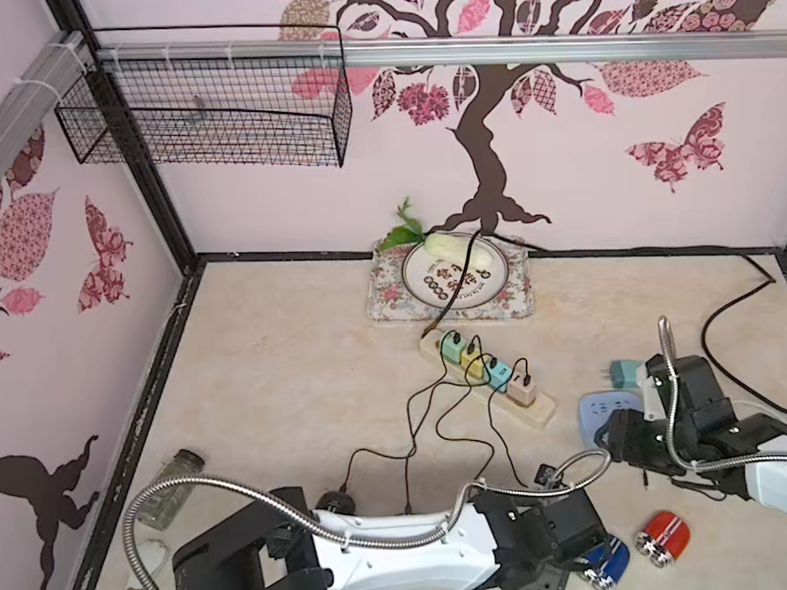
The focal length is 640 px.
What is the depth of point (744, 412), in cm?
101.2
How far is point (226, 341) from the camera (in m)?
1.108
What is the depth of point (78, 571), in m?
0.907
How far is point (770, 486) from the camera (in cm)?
59.5
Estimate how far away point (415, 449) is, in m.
0.967
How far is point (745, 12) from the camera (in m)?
0.933
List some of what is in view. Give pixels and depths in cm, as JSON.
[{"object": "thin black strip cable", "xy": [483, 235], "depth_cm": 123.7}, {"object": "black wire basket", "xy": [296, 113], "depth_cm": 80.9}, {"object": "white plate with red print", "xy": [486, 277], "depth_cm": 118.4}, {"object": "pale green vegetable", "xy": [445, 246], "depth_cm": 118.3}, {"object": "green leaf sprig", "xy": [410, 232], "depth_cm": 120.8}, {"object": "floral rectangular tray", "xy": [388, 297], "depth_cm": 115.9}]
